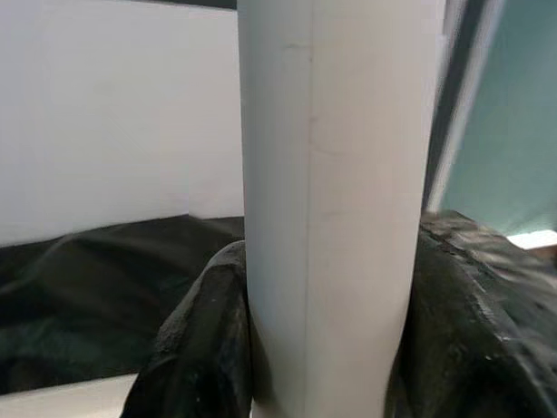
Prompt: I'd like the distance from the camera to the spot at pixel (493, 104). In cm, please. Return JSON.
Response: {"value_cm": 82}

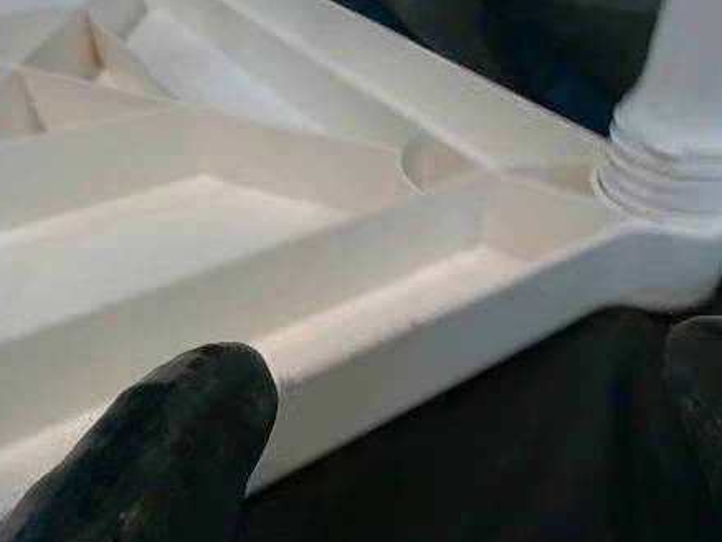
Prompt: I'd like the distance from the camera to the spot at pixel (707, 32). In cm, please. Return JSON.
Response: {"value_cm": 17}

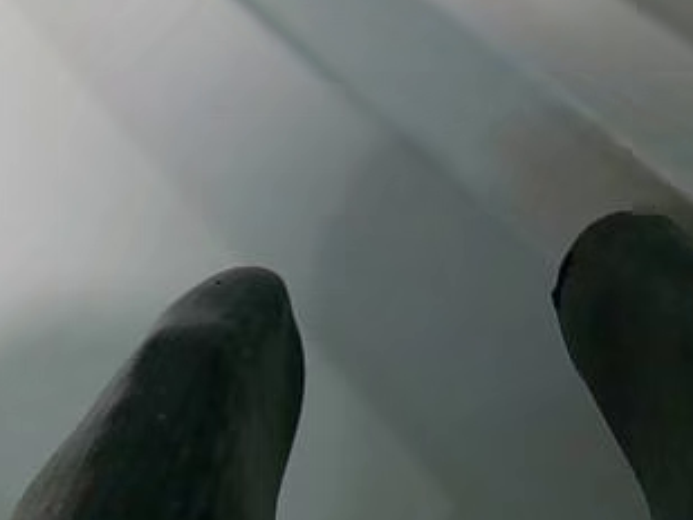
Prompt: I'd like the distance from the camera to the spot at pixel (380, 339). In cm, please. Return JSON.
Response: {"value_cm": 12}

